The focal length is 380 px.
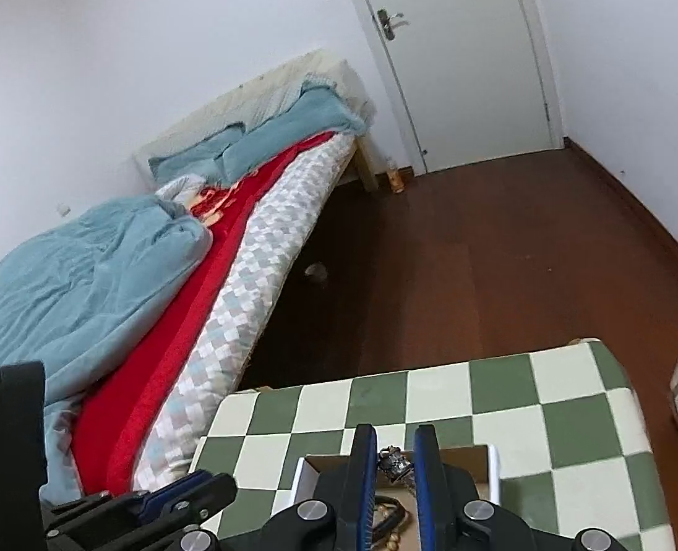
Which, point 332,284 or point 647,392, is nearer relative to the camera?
point 647,392

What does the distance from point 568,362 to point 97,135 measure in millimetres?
3094

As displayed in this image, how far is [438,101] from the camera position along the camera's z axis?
198.8 cm

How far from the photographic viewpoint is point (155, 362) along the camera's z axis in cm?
66.4

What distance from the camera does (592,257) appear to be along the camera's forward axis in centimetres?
112.8

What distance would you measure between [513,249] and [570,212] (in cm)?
37.1

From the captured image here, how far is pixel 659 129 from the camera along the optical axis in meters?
0.843

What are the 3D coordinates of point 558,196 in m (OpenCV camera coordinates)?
(0.987, -0.403, 1.527)

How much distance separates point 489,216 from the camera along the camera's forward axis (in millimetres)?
1588

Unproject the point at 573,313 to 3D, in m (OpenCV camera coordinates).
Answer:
(0.687, 0.091, 0.970)

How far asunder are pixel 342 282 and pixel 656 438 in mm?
1264

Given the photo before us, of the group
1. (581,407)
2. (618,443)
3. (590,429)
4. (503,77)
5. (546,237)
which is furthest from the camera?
(503,77)

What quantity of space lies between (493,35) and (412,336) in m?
1.725

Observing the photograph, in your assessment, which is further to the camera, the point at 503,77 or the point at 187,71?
the point at 187,71

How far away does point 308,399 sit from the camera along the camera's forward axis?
19.56 inches

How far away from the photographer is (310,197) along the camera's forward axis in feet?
4.191

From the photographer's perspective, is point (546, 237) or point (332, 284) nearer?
point (546, 237)

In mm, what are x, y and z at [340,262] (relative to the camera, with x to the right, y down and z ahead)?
(6, -59, 1737)

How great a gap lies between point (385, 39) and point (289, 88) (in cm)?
59.1

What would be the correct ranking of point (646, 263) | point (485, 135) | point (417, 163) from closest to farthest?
point (646, 263), point (485, 135), point (417, 163)

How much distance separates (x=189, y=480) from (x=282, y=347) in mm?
1222

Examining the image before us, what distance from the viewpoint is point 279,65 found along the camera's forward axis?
2.002m

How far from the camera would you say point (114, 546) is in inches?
4.32
